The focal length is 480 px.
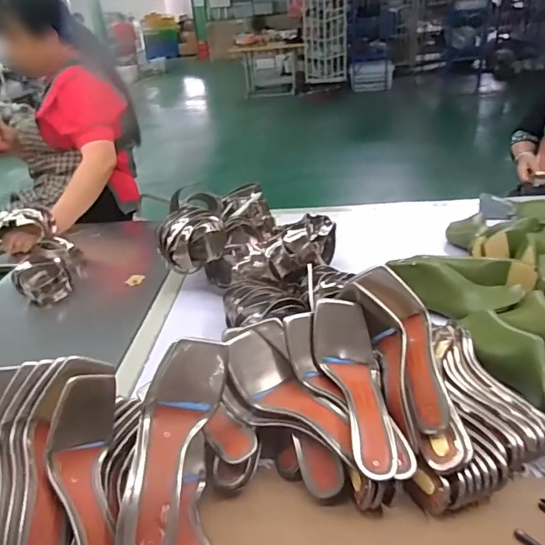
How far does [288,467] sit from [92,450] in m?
0.227

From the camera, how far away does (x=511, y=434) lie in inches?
21.78

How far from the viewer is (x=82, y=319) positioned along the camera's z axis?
105.8 cm

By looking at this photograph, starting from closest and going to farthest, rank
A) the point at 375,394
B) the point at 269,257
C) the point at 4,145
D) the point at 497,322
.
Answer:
1. the point at 375,394
2. the point at 497,322
3. the point at 269,257
4. the point at 4,145

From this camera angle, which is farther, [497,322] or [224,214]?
[224,214]

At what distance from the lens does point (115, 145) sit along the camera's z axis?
145.6cm

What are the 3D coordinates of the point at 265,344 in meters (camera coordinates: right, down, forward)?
(-0.009, 0.092, 0.617)

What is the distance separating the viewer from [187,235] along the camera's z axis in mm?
879

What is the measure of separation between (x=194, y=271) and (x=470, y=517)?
0.679 metres

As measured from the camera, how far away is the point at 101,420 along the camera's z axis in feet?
1.821

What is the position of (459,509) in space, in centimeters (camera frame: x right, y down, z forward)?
(20.5, 25.9, 52.4)

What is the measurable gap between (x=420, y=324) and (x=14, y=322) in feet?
2.581

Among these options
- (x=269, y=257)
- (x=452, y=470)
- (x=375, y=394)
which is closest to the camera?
(x=452, y=470)

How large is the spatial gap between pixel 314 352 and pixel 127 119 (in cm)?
124.9

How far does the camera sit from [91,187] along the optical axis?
4.567 feet

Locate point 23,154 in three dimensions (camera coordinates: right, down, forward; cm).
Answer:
(-80.9, -38.4, 155.7)

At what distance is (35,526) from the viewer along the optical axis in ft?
1.523

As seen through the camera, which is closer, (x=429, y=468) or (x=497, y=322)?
(x=429, y=468)

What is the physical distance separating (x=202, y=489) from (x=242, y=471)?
0.050 meters

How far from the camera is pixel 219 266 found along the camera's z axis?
3.331ft

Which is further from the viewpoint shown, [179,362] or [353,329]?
[353,329]

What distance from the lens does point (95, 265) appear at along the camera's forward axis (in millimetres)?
1159

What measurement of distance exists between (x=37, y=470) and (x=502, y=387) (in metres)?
0.556
